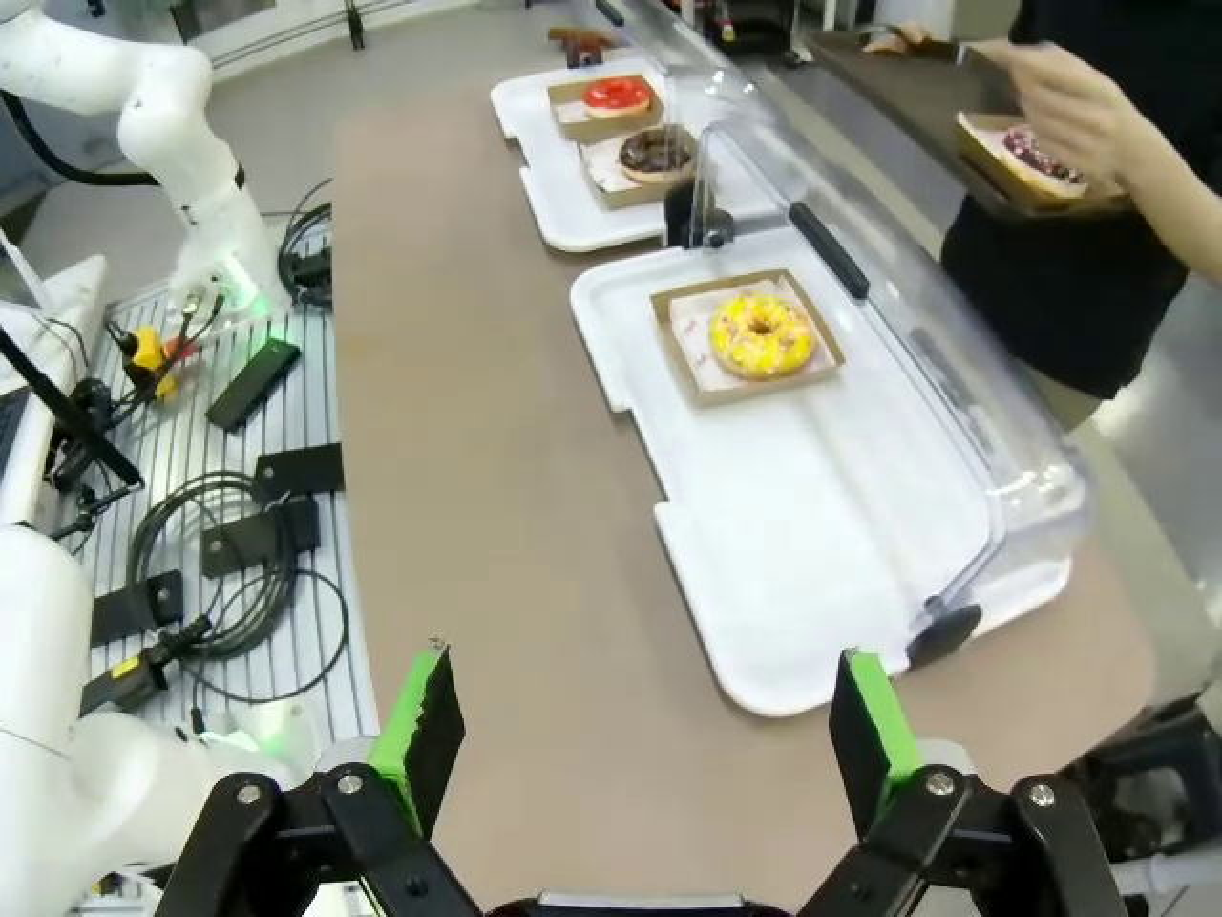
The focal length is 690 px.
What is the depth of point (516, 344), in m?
0.65
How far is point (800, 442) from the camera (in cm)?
56.9
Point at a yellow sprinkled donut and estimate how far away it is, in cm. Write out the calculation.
Location: (760, 335)
Edges: (711, 338), (814, 338)
Span in the image = 814 − 711 = 103 px
Real span ≈ 9.3 cm
Distance = focal length × real span / span in the image = 690 × 9.3 / 103 = 62.3 cm
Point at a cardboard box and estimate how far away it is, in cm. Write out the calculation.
Location: (829, 358)
Edges: (669, 353), (824, 319)
Span in the image = √((824 − 669)² + (353 − 319)²) = 159 px
Real span ≈ 14.9 cm
Distance = focal length × real span / span in the image = 690 × 14.9 / 159 = 64.7 cm
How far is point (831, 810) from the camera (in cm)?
41.3
